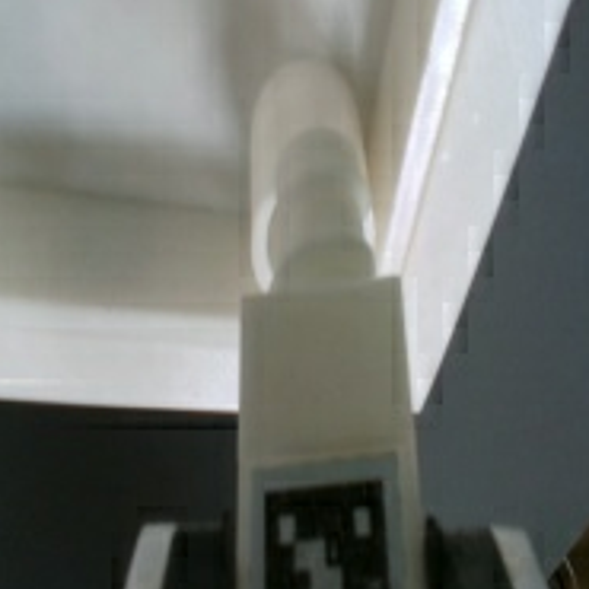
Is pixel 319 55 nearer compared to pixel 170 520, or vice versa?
pixel 319 55

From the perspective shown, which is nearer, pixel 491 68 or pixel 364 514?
pixel 364 514

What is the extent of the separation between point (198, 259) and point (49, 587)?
0.190 meters

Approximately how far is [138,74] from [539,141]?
0.412 feet

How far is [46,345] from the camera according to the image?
0.479ft

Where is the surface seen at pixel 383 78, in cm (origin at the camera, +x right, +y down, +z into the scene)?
(2.5, -3.4, 14.1)

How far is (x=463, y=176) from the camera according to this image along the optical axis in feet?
0.416

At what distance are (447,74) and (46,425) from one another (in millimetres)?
179

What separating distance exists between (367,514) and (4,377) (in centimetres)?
12.4

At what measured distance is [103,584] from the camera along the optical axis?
0.920ft

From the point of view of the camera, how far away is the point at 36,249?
0.474ft

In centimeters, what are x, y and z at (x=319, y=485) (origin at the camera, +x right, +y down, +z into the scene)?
(0.4, 1.6, 7.7)

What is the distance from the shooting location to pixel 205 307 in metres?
0.145

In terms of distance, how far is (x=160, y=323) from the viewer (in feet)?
0.474

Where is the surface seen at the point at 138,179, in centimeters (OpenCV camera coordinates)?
(-4.8, -2.0, 15.4)

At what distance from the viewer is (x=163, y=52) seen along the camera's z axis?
0.136 meters

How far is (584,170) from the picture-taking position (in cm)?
17.1

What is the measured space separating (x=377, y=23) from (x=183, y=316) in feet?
0.233

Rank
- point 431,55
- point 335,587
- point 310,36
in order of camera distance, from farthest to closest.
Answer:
point 310,36 → point 431,55 → point 335,587

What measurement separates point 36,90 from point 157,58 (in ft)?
0.111

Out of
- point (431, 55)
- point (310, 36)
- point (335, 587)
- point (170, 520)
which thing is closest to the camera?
point (335, 587)

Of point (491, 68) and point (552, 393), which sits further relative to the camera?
point (552, 393)

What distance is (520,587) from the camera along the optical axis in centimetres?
7.2
